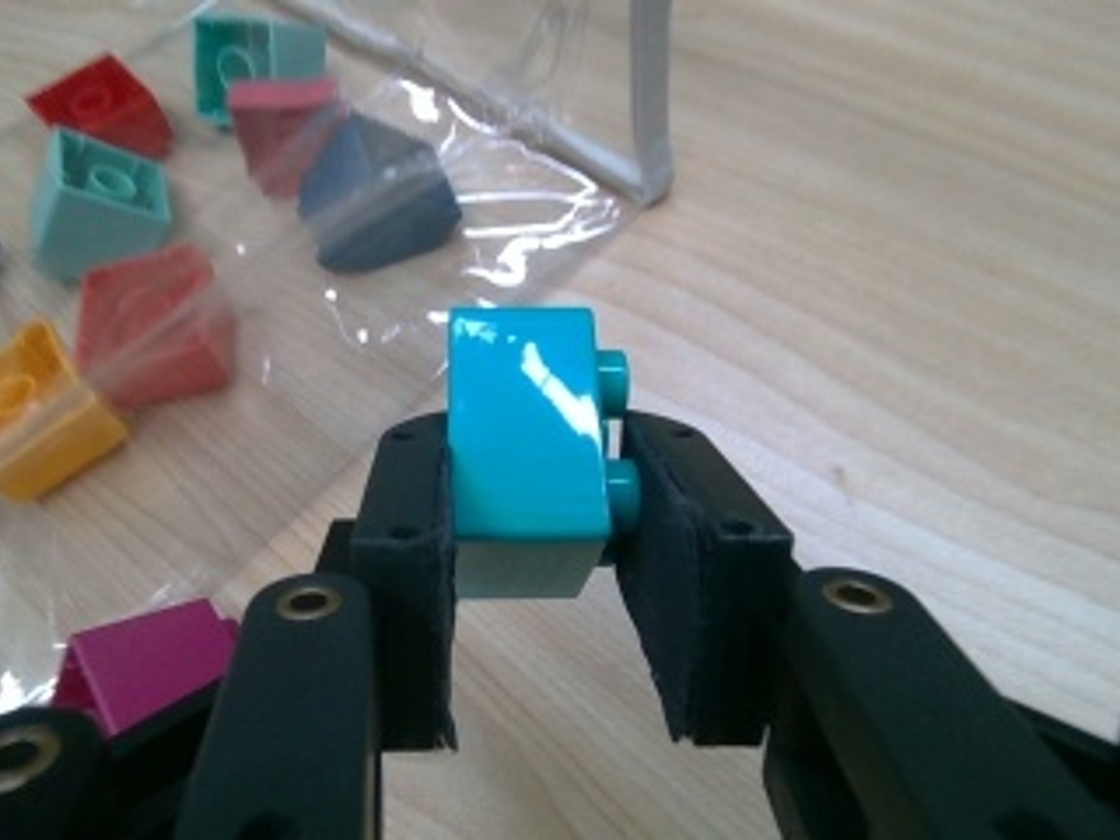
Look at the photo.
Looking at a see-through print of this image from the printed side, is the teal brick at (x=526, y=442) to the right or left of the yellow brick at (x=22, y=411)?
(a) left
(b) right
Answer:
b
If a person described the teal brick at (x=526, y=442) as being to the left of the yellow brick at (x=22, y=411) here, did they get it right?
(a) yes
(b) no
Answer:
b
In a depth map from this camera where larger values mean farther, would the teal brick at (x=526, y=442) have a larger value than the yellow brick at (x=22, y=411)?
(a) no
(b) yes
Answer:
a
